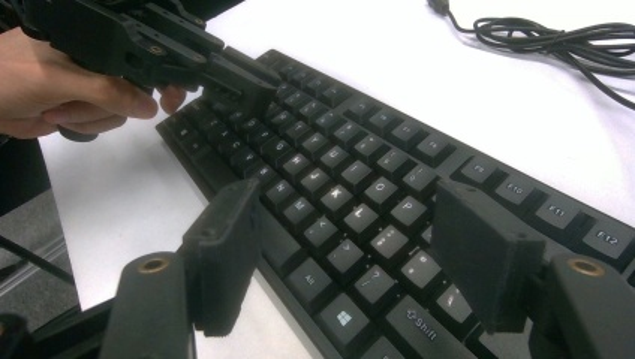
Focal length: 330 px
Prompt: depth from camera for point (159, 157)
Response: 26.9 cm.

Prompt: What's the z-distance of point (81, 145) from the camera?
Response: 30.7 cm.

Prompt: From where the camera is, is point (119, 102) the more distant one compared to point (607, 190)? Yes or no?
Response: Yes.

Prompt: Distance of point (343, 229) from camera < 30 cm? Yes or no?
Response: Yes.

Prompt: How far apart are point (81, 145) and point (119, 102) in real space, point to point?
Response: 14.9 cm.

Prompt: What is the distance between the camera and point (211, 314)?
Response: 7.0 cm.

